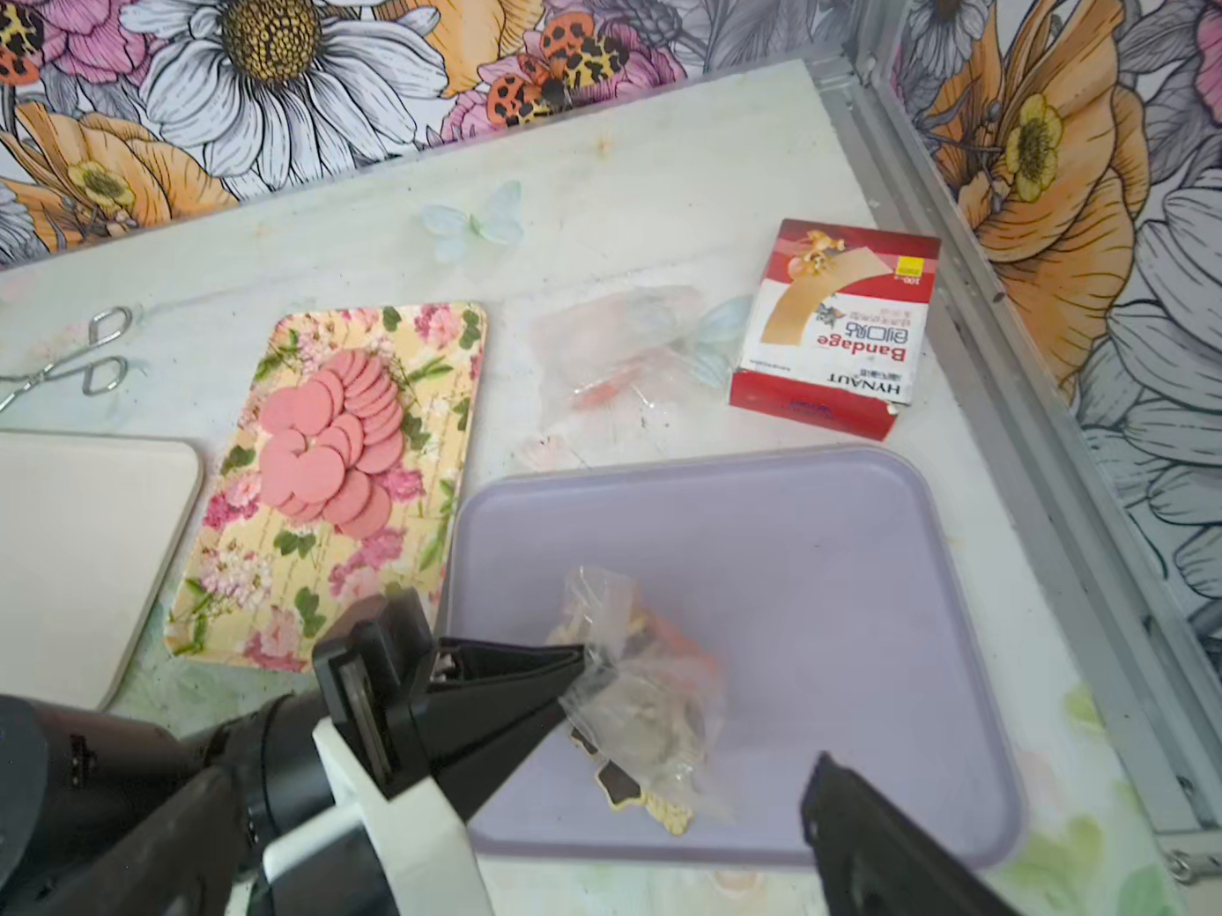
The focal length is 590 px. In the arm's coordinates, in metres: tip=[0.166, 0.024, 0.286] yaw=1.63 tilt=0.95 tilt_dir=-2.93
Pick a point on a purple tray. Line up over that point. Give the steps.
Purple tray: at (840, 591)
Going straight down, the gripper lands at: (634, 787)
Error right in the image ≈ 0.131 m
Error up in the image ≈ 0.099 m
Image right, in the arm's axes = (cos(yaw), sin(yaw)) = (cos(1.63), sin(1.63)) = (-0.059, 0.998)
Image up, in the arm's axes = (-sin(yaw), cos(yaw)) = (-0.998, -0.059)
Move = error right * image right + error up * image up = 0.131 * (-0.059, 0.998) + 0.099 * (-0.998, -0.059) = (-0.107, 0.125) m
New position = tip + move = (0.166, 0.024) + (-0.107, 0.125) = (0.059, 0.149) m
Length of the move = sqrt((-0.107)^2 + 0.125^2) = 0.165 m
Lined up before moving (within 0.02 m)? 0.165 >= 0.02, so no
